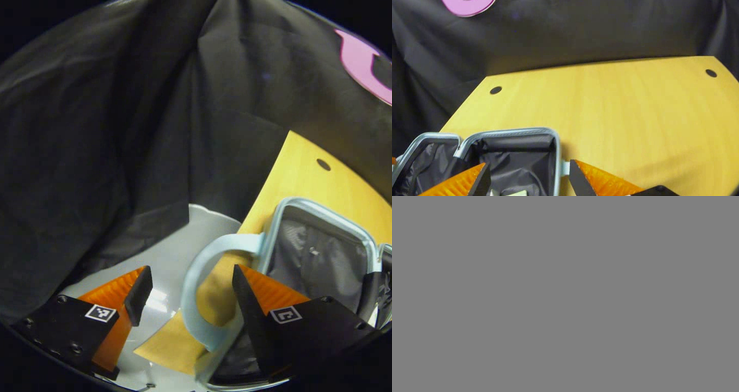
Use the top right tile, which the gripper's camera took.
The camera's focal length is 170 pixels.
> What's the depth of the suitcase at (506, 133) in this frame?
About 322 millimeters from the camera.
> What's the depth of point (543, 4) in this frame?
About 456 millimeters from the camera.
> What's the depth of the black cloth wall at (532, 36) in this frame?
About 539 millimeters from the camera.
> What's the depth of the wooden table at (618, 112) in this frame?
About 422 millimeters from the camera.
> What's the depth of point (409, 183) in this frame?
About 221 millimeters from the camera.
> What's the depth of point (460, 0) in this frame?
About 400 millimeters from the camera.
